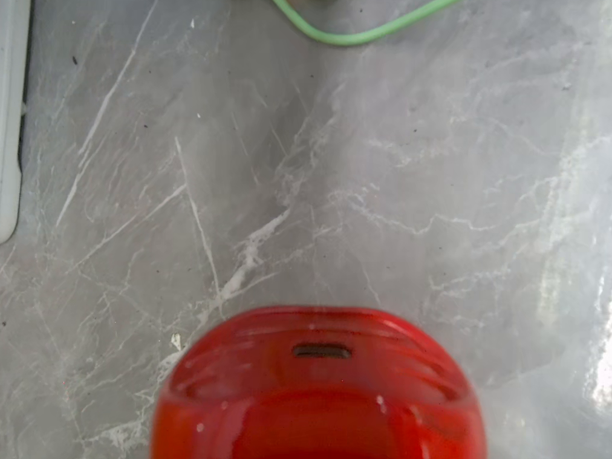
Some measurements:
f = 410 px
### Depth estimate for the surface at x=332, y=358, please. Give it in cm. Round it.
The surface at x=332, y=358 sits about 6 cm away.

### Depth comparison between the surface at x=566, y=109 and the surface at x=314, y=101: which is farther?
The surface at x=314, y=101 is more distant.

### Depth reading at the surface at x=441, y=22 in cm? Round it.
About 14 cm.

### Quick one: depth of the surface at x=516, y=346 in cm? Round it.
It's roughly 14 cm from the lens.

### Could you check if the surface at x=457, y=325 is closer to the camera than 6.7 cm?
No.

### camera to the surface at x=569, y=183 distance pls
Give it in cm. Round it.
Looks like 13 cm.

